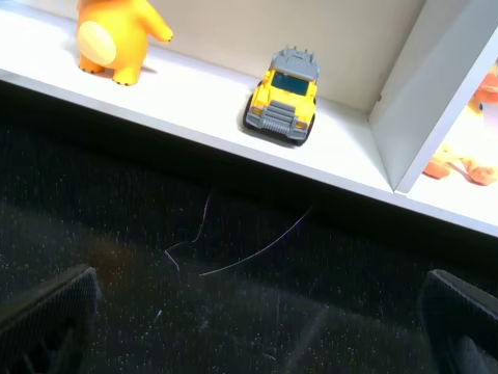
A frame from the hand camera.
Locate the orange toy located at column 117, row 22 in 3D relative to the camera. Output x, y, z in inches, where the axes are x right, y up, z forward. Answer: (-4.3, 5.9, 12.0)
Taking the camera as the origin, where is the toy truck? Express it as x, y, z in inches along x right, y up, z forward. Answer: (1.4, 2.6, 11.5)
